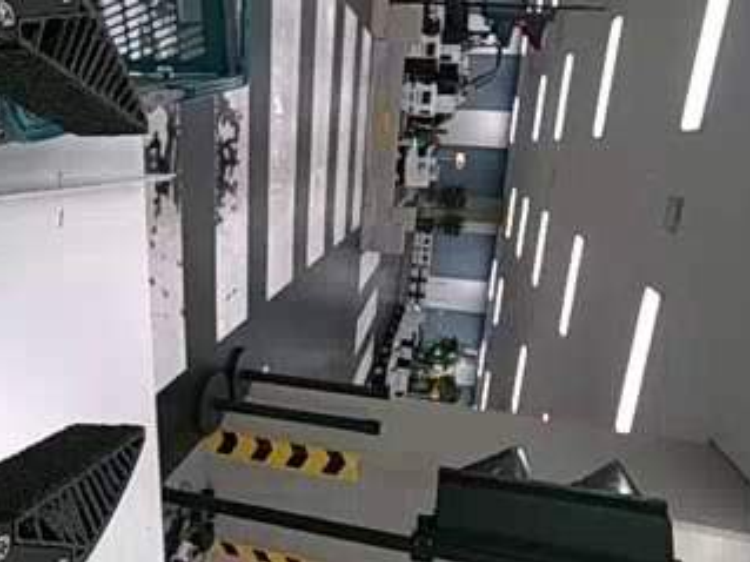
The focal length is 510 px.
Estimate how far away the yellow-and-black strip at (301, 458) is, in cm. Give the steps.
Physical size ≈ 77.0 cm
Opposite edges: (210, 442), (356, 468)
Size in pixels = √((356 - 210)² + (468 - 442)²) = 148 px
Depth = focal length × physical size / size in pixels = 510 × 77.0 / 148 = 265.3 cm
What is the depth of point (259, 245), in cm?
310.8
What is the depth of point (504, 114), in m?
11.505
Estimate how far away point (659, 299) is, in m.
3.704
